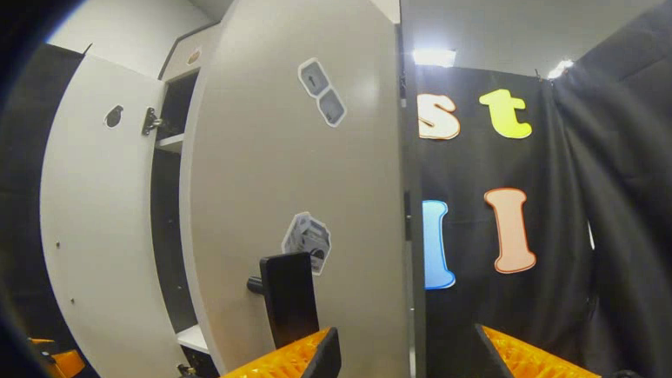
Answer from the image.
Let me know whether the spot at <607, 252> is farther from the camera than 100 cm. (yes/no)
No.
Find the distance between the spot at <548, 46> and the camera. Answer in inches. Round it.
34 in.
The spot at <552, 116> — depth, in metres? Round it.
0.85 m.
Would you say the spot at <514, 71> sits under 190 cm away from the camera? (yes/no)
Yes.
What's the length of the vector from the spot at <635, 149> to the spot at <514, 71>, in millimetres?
774 mm.
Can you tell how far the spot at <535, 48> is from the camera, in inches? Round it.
36 in.
